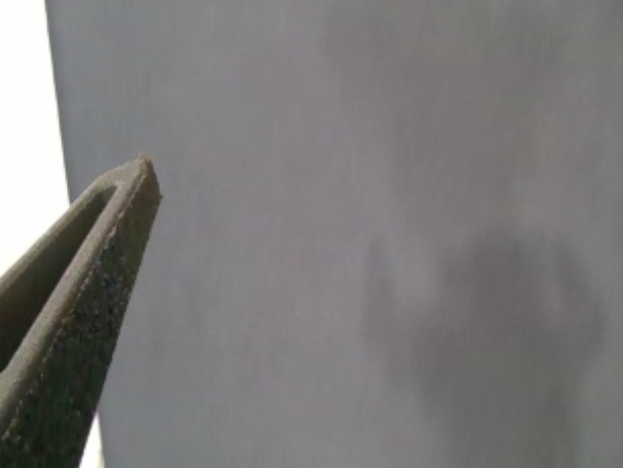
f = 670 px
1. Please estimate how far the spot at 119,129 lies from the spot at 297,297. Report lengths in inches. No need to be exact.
approximately 6 in
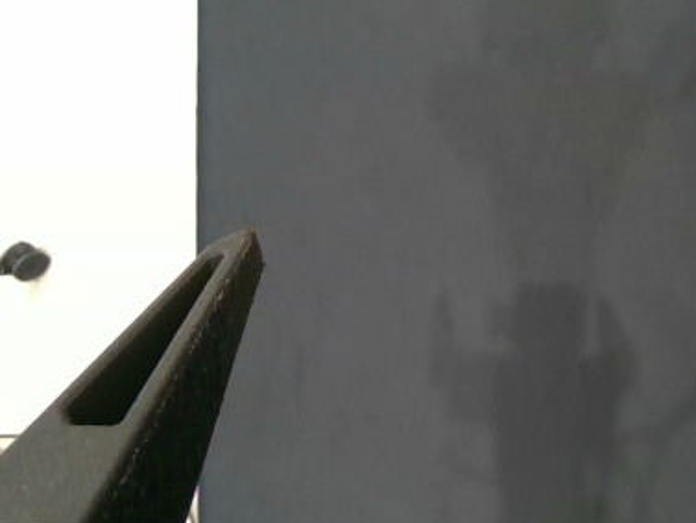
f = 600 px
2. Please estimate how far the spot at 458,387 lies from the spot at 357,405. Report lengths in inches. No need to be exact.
approximately 3 in
